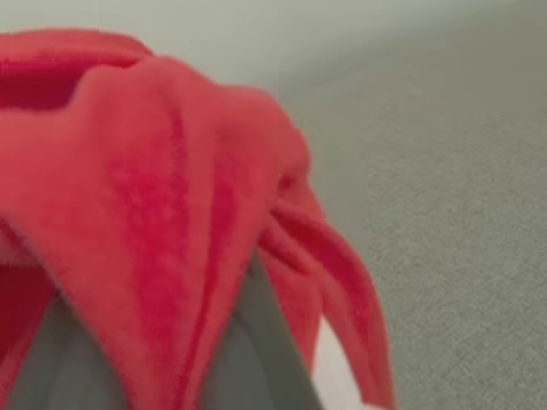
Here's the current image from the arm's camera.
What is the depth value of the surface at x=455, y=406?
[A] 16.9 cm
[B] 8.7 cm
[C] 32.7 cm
[C] 32.7 cm
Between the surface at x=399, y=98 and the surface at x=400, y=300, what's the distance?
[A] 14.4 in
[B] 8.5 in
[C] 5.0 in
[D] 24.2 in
[B] 8.5 in
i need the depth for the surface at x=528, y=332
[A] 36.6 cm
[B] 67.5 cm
[A] 36.6 cm
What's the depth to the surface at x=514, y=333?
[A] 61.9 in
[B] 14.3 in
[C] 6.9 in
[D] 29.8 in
[B] 14.3 in
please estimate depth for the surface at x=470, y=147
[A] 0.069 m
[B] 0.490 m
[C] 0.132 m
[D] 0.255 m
[B] 0.490 m
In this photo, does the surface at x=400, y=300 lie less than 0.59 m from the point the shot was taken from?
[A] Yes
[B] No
[A] Yes
